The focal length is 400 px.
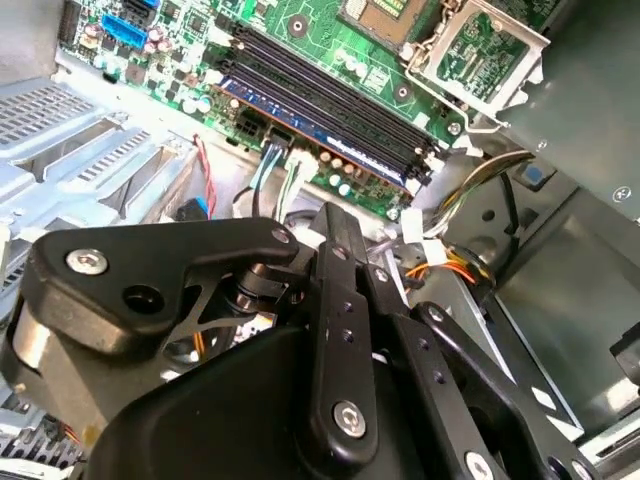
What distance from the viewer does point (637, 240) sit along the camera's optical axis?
23.7 centimetres

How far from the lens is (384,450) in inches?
2.69

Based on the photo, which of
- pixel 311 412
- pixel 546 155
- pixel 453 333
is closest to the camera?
pixel 311 412

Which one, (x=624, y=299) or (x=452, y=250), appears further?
(x=452, y=250)

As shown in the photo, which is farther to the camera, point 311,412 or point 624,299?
point 624,299

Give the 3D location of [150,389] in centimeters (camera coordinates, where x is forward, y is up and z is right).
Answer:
(6.5, -2.5, -2.8)

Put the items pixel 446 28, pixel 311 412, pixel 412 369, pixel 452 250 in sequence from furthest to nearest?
pixel 452 250, pixel 446 28, pixel 412 369, pixel 311 412

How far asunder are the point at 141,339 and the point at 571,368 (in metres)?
0.25

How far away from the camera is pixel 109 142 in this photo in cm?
22.0

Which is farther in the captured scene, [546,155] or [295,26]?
[295,26]

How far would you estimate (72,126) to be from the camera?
214 mm

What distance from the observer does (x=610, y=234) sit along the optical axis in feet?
0.85

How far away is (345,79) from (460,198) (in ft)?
0.38

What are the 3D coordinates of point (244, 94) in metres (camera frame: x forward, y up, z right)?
(0.227, 0.083, -0.043)

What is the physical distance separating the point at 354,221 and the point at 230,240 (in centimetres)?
6.8

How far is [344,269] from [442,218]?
0.630 feet

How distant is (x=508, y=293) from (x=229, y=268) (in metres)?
0.28

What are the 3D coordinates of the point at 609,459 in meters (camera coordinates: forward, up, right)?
(0.197, -0.111, 0.146)

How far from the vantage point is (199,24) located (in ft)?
0.75

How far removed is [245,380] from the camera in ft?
0.23

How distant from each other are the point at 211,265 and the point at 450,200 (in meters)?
0.24

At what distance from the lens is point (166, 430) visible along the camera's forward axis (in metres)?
0.06

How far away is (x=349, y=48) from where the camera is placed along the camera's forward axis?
0.24 m
